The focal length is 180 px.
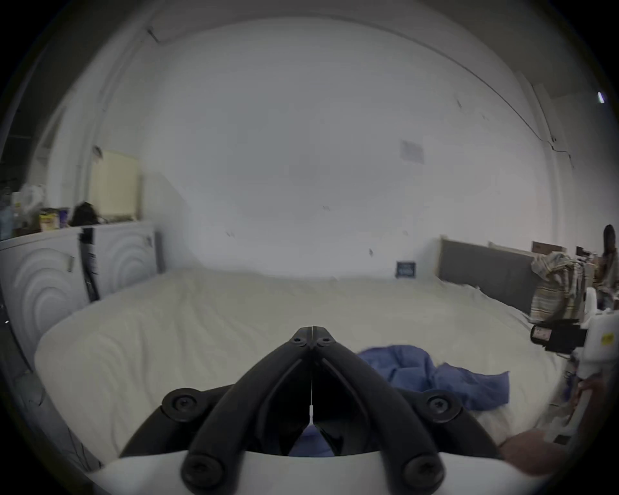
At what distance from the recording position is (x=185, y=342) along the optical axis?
0.407 meters

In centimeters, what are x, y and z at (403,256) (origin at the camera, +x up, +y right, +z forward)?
(-5.9, 69.4, 125.6)

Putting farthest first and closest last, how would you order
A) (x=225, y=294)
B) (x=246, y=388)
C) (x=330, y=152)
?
(x=330, y=152)
(x=225, y=294)
(x=246, y=388)

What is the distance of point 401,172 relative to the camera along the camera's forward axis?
3.855 ft

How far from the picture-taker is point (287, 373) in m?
0.064

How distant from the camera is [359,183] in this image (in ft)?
3.853

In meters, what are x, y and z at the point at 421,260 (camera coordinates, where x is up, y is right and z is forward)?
(-0.099, 0.870, 1.268)

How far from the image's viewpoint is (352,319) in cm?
64.6

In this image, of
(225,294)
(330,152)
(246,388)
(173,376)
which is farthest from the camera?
(330,152)

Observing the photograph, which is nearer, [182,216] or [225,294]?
[225,294]

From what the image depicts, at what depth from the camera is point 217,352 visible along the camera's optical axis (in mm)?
404

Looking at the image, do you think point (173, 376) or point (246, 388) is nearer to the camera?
point (246, 388)

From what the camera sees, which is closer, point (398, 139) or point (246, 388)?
point (246, 388)

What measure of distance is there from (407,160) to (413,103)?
1.982ft

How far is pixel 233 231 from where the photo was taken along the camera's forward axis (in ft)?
3.859

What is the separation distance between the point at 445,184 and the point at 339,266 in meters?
1.127

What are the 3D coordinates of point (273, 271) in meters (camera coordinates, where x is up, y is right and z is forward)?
(-0.156, -0.247, 1.221)

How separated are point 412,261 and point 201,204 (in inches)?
63.33

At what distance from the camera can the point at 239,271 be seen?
1197mm

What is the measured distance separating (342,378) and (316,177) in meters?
1.212

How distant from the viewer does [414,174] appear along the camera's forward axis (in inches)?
46.42

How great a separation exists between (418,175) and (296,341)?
4.929 feet

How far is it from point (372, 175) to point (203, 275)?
1.297m
